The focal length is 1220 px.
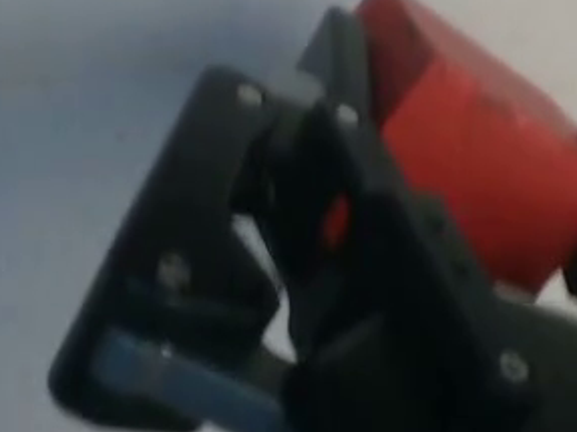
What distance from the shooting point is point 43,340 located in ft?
1.153

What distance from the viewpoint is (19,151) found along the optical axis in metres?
0.319

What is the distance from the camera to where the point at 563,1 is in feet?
1.074

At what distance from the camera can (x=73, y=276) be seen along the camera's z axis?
1.120ft

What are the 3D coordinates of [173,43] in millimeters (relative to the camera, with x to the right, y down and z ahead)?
(-29, -43, 311)

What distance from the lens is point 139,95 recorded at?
31.7cm

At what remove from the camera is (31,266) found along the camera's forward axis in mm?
337

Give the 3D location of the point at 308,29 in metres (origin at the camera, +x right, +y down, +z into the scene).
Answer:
(0.005, -0.048, 0.317)

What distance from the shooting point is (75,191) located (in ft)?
1.076

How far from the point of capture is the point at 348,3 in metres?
0.315

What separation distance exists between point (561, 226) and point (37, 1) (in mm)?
149

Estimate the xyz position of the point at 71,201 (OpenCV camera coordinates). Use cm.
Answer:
(-5.8, -0.4, 32.9)

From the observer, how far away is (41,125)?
12.45 inches
